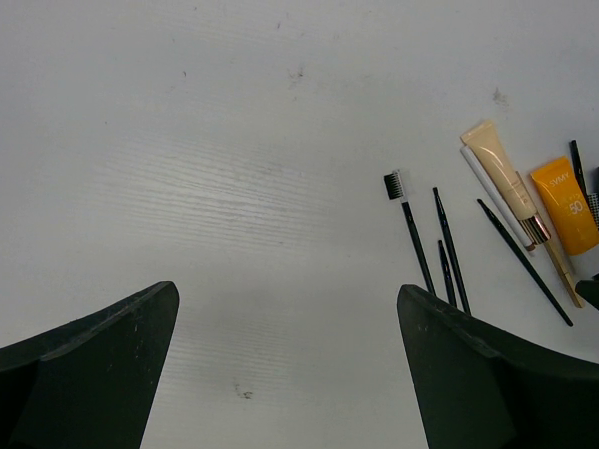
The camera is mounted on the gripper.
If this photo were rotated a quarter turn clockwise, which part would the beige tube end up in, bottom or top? bottom
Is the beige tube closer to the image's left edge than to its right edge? no
